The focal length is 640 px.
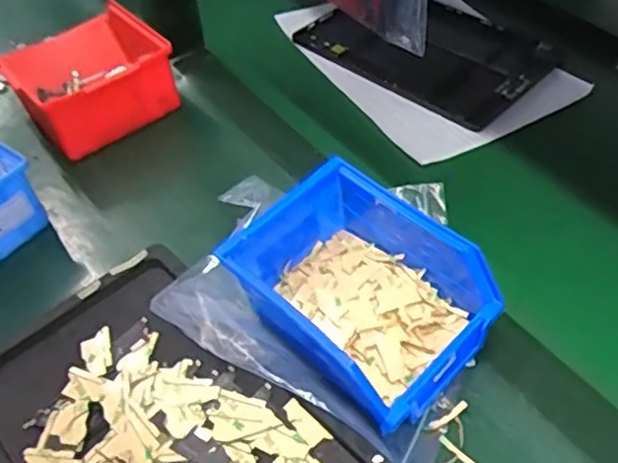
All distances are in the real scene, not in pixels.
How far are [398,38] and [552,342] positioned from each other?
8.47 inches

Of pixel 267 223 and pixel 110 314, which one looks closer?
pixel 267 223

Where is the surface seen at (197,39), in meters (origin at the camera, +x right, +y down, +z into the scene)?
(-0.119, -0.206, 0.692)

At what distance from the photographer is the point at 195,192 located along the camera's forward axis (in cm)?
60.3

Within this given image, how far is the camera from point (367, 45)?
0.69 metres

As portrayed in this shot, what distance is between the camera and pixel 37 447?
1.257 feet

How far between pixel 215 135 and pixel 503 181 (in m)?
0.27

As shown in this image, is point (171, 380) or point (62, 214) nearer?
point (171, 380)

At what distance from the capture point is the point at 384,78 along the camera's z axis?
0.64 meters

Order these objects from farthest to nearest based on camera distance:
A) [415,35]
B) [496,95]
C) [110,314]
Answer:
[496,95]
[110,314]
[415,35]

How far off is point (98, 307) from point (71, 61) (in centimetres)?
38.9

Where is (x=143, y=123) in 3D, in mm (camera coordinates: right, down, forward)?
(-158, -104, 625)

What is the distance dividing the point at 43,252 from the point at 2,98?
1.045 ft

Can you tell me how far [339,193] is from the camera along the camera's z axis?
17.16 inches

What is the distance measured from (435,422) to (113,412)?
18.9 cm

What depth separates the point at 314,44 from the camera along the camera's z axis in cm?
69.5

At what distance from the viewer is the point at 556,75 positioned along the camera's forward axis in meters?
0.60

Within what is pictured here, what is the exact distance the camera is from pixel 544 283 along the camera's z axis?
0.44 metres

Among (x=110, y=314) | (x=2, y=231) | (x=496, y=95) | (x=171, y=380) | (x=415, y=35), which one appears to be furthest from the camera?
(x=496, y=95)

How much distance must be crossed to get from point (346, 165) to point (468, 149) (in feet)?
0.54

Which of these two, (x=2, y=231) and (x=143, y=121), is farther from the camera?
(x=143, y=121)

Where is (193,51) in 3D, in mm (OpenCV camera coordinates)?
(-123, -193, 691)

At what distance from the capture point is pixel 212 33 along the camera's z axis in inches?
26.97
